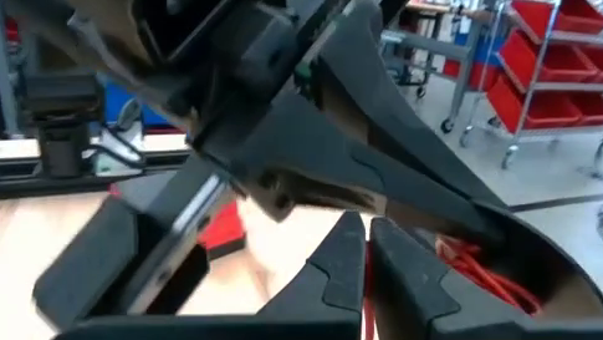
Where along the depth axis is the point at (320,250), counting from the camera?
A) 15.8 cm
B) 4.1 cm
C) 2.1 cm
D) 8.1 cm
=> D) 8.1 cm
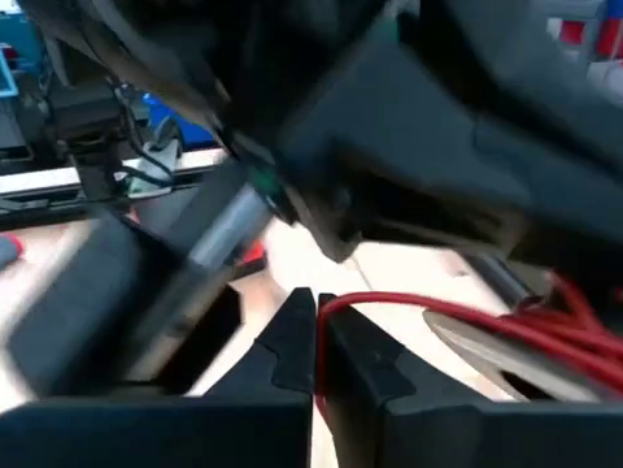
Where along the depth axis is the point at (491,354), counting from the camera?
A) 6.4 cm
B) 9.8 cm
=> B) 9.8 cm
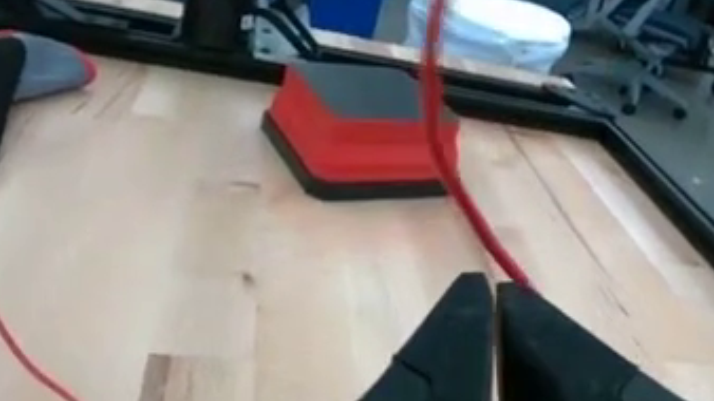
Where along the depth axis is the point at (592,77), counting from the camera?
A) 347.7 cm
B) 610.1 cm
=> A) 347.7 cm
